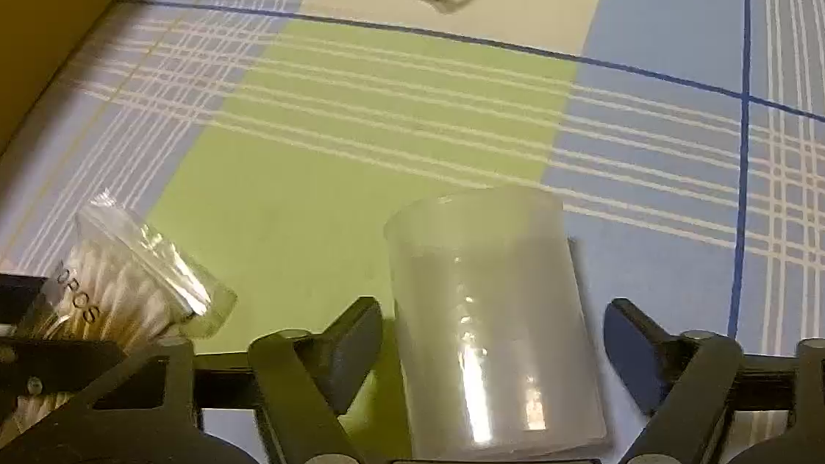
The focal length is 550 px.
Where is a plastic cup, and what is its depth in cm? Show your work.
Location: (494, 323)
Edges: (397, 340), (585, 315)
Apparent size = sqrt((585 - 397)**2 + (340 - 315)**2) = 190 px
Real size ~ 4.7 cm
Depth = focal length * real size / apparent size = 550 * 4.7 / 190 = 13.6 cm
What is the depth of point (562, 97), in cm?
22.4
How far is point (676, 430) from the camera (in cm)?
6.5
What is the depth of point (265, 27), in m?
0.259
